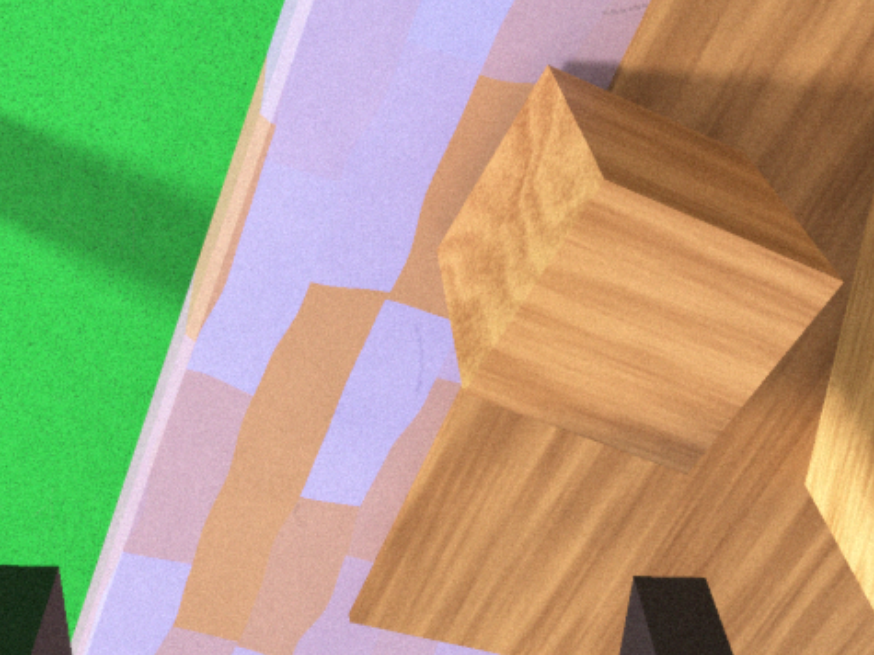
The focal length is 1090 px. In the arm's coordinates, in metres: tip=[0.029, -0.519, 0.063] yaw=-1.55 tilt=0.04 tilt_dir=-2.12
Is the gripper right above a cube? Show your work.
Cube: pixel (624, 275)
Where the gripper would land: (334, 289)
Gap right in the picture: about 0.038 m
Gap up in the picture: about 0.029 m
Picture right, in the arm's axes = (cos(yaw), sin(yaw)) = (cos(-1.55), sin(-1.55)) = (0.021, -1.000)
Picture up, in the arm's axes = (-sin(yaw), cos(yaw)) = (1.000, 0.021)
Move = gap right * picture right + gap up * picture up = 0.038 * (0.021, -1.000) + 0.029 * (1.000, 0.021) = (0.030, -0.037) m
Target = tip + move = (0.029, -0.519) + (0.030, -0.037) = (0.059, -0.556) m
Length of the move = sqrt(0.030^2 + (-0.037)^2) = 0.048 m
Lined up (within 0.02 m)? 0.048 >= 0.02, so no
